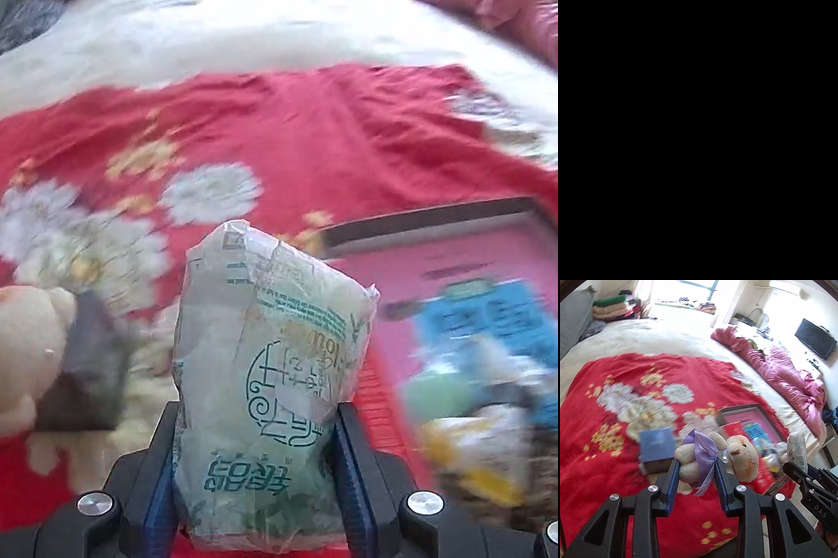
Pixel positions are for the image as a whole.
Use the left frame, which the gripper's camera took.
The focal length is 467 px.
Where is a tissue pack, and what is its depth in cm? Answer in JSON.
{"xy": [266, 380], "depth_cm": 9.9}
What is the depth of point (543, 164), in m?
0.47
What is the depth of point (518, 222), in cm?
39.8
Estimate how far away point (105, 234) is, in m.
0.45
